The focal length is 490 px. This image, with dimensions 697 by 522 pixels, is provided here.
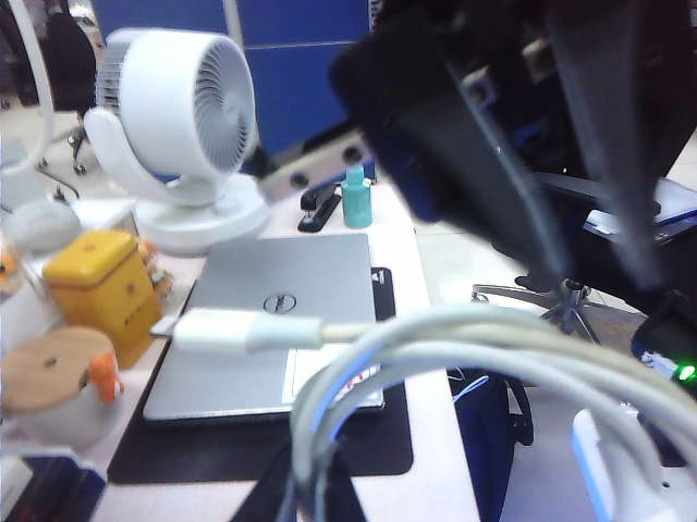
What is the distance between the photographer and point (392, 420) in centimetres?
46.7

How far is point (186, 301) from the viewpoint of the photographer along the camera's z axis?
2.141 ft

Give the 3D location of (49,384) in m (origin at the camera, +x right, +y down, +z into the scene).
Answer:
(-0.265, 0.105, 0.427)

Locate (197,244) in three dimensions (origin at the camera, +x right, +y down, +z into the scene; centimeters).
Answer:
(-23.6, -2.7, 73.1)

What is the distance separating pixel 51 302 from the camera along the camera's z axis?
0.511 m

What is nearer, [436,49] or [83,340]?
[436,49]

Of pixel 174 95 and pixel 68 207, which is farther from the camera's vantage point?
pixel 174 95

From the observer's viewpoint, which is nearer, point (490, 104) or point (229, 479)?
point (490, 104)

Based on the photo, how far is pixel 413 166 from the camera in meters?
0.146

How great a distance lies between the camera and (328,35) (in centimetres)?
223.1

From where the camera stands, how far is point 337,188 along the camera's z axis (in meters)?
0.864

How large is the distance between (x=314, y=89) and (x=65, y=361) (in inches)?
84.51

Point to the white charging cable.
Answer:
(457, 348)

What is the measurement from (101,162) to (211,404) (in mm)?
384

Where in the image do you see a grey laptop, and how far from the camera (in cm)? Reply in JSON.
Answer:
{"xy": [310, 270], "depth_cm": 65.2}

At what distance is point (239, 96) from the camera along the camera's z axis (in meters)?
0.727

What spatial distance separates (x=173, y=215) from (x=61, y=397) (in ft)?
1.262

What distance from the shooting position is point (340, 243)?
710 millimetres

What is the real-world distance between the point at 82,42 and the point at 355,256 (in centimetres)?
312.0
